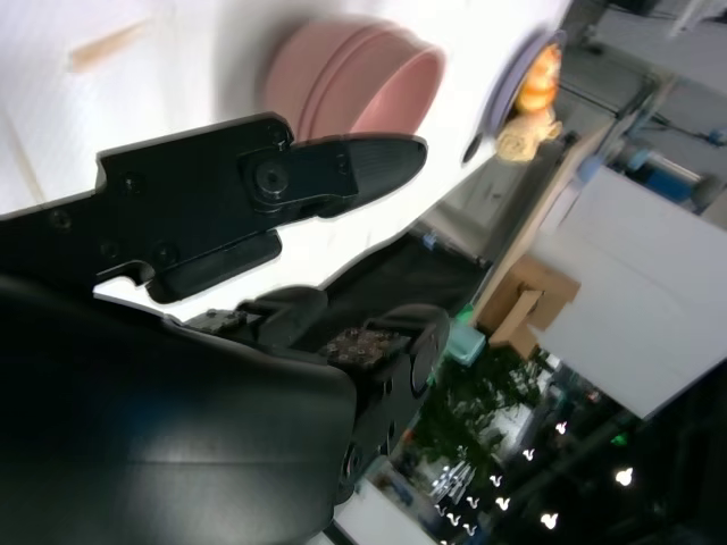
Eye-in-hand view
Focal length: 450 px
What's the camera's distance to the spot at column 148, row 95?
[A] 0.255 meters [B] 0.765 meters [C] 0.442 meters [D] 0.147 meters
A
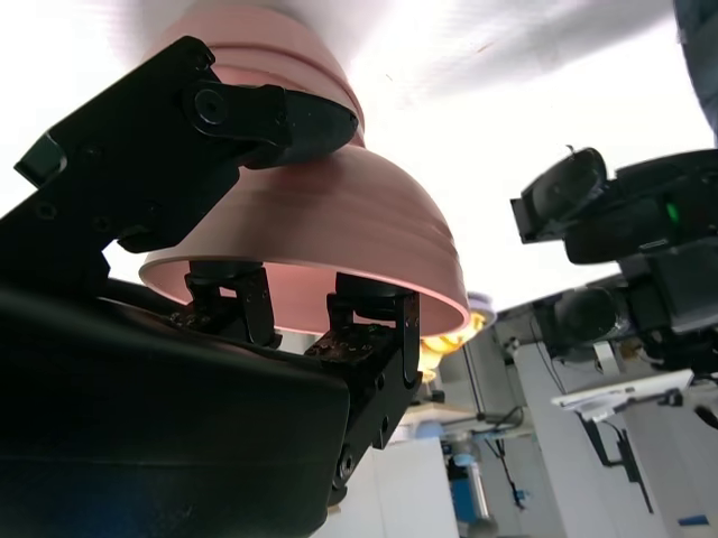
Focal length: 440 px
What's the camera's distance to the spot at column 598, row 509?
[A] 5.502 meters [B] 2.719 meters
B
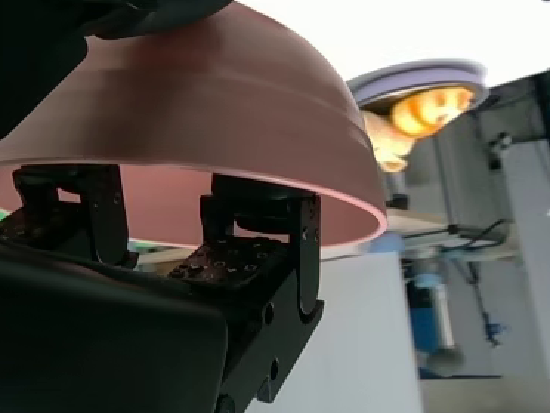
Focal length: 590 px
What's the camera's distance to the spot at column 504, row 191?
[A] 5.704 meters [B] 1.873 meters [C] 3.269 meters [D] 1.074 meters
C
